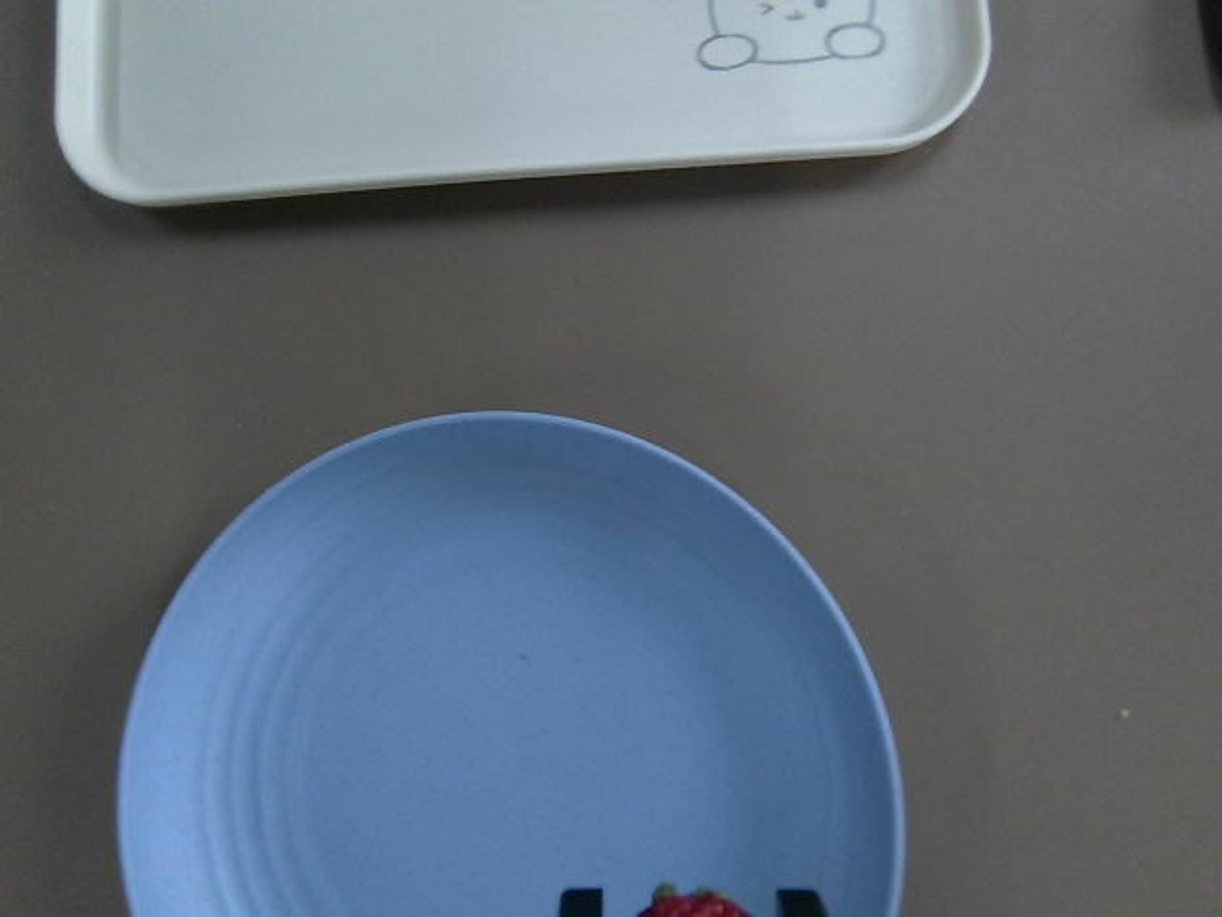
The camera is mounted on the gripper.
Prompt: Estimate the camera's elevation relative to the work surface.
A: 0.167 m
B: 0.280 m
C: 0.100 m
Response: B: 0.280 m

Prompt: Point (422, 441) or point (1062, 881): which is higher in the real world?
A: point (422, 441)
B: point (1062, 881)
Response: A: point (422, 441)

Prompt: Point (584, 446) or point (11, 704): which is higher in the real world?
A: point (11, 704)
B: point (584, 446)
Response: B: point (584, 446)

